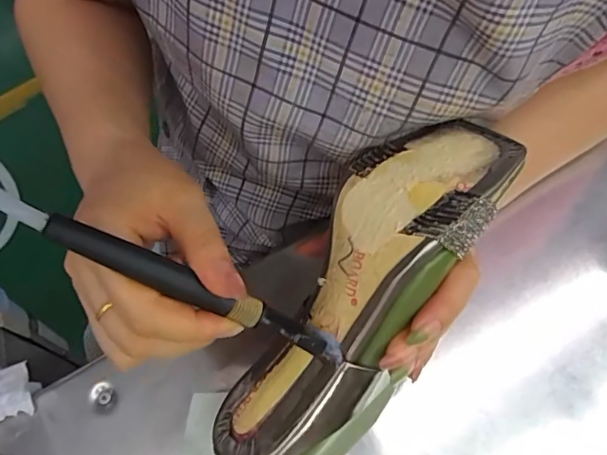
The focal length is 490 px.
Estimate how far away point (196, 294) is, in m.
0.21
